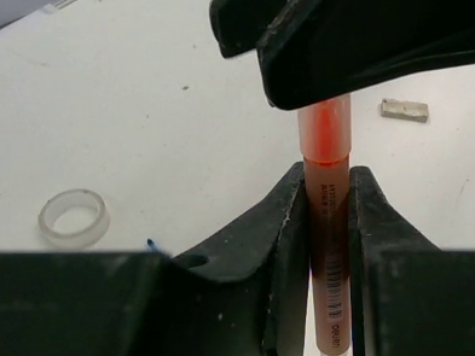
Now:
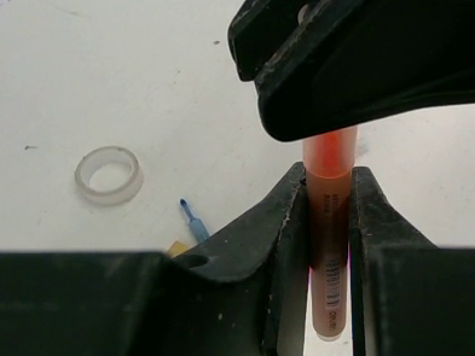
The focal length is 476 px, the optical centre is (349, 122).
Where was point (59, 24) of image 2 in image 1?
[28, 75]
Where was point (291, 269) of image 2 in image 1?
on the gripper
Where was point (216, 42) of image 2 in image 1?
[185, 88]
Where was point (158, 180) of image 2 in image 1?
[125, 221]
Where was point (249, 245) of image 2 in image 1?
on the gripper
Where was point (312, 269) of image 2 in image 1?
moved
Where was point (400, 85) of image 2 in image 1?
moved
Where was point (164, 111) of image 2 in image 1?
[133, 154]
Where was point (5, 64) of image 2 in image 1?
out of view
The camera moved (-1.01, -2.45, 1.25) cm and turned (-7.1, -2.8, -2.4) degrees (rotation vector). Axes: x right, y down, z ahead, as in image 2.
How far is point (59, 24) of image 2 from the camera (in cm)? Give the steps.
Same point in image 1: (28, 75)
Lens distortion: too large to triangulate
Estimated depth ≈ 50.9 cm
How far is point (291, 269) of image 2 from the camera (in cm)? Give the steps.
Same point in image 1: it moves with the camera, so can't triangulate
Estimated depth ≈ 9.5 cm
